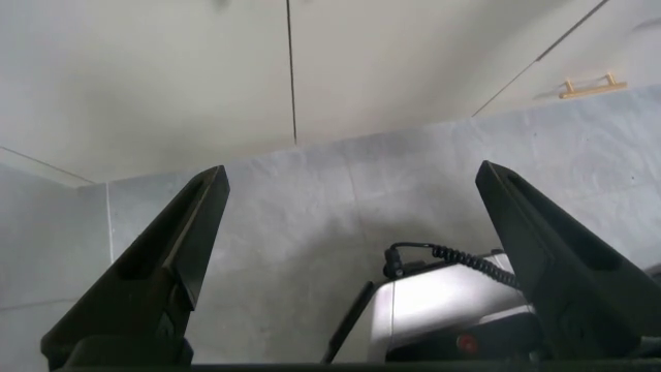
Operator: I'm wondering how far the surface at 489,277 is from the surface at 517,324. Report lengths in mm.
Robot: 108 mm
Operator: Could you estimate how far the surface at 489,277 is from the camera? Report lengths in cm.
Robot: 50.3 cm
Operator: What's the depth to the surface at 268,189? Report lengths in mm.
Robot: 715 mm
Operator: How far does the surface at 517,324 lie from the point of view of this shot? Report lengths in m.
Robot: 0.533 m
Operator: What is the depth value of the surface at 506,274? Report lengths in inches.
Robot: 19.9 in
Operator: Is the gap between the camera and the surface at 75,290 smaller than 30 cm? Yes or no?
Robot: no
